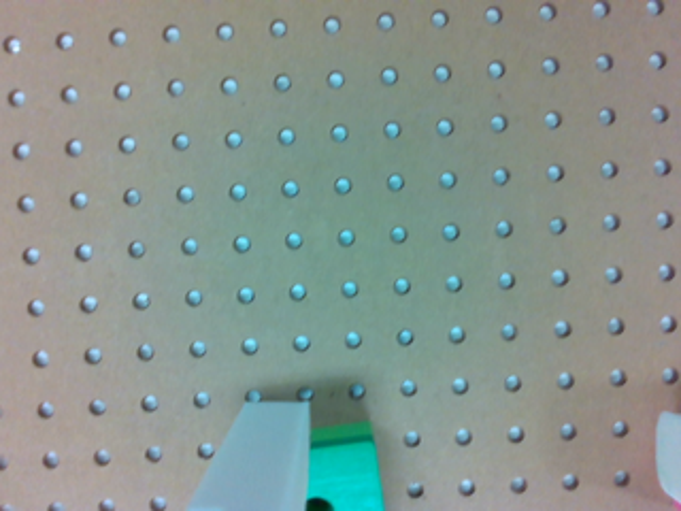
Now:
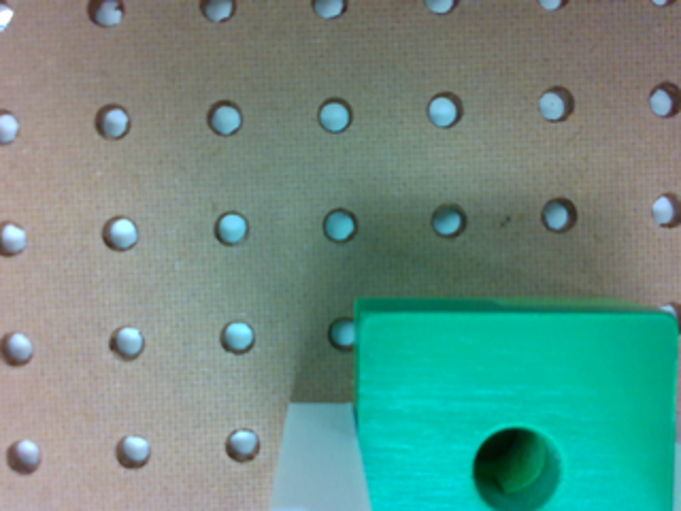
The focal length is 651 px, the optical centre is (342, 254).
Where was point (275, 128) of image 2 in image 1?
[222, 352]
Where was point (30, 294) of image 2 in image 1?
[109, 431]
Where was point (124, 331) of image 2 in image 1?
[153, 447]
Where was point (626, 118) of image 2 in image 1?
[387, 345]
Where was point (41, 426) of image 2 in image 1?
[115, 492]
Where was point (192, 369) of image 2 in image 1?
[185, 465]
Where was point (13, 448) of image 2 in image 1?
[102, 502]
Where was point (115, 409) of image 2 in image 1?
[150, 484]
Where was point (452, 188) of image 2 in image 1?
[306, 378]
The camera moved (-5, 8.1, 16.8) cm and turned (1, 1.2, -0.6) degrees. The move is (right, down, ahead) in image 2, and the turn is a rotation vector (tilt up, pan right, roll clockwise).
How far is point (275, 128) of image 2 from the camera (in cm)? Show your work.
Match in image 1: (222, 352)
Lens distortion: small
With the camera's turn undone = (222, 352) rotated by (-1, -1.2, 0.6) degrees = (206, 363)
Parallax in y = 363 - 128 = 235 px
Pixels from centre = 363 - 254 = 109 px
Depth = (focal length * move down - pixels from centre * move ahead) / parallax = (651 * 8.1 - 109 * 16.8) / 235 = (5273.1 - 1831.2) / 235 = 3441.9 / 235 = 14.6 cm
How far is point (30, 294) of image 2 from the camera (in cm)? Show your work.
Match in image 1: (109, 431)
Lens distortion: small
With the camera's turn undone = (109, 431) rotated by (-1, -1.2, 0.6) degrees = (90, 442)
Parallax in y = 442 - 294 = 148 px
Pixels from centre = 442 - 254 = 188 px
Depth = (focal length * move down - pixels from centre * move ahead) / parallax = (651 * 8.1 - 188 * 16.8) / 148 = (5273.1 - 3158.4) / 148 = 2114.7 / 148 = 14.3 cm
